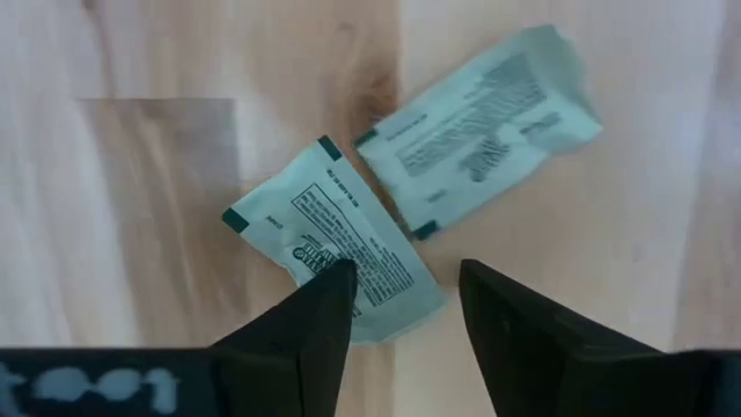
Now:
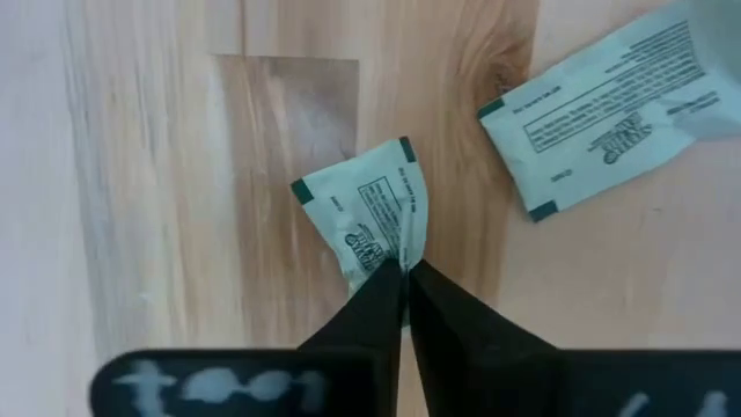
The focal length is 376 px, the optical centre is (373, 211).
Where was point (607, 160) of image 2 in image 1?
[475, 178]
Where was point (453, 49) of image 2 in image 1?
[324, 84]
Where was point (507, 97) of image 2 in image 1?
[380, 127]
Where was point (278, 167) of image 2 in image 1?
[163, 209]
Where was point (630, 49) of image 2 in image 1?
[483, 77]
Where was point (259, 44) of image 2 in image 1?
[129, 87]
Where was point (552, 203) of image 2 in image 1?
[433, 222]
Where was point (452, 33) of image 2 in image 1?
[321, 69]
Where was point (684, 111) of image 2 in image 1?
[534, 130]
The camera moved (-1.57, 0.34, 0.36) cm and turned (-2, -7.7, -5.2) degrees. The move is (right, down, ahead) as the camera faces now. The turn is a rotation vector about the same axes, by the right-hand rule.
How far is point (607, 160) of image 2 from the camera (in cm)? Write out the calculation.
In image 1: (475, 178)
Lens distortion: small
Corrected for the turn = (475, 178) rotated by (2, 7.7, 5.2) degrees = (535, 175)
Shift in x = 535 - 607 = -72 px
Pixels from centre = 535 - 373 = 162 px
Depth = (focal length * move right - pixels from centre * move ahead) / shift = (376 * (-1.57) - 162 * 0.36) / (-72) = (-590.32 - 58.32) / (-72) = -648.64 / (-72) = 9.0 cm
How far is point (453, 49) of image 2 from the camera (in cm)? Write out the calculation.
In image 1: (324, 84)
Lens distortion: small
Corrected for the turn = (324, 84) rotated by (2, 7.7, 5.2) degrees = (387, 68)
Shift in x = 387 - 453 = -66 px
Pixels from centre = 387 - 373 = 14 px
Depth = (focal length * move right - pixels from centre * move ahead) / shift = (376 * (-1.57) - 14 * 0.36) / (-66) = (-590.32 - 5.04) / (-66) = -595.36 / (-66) = 9.0 cm
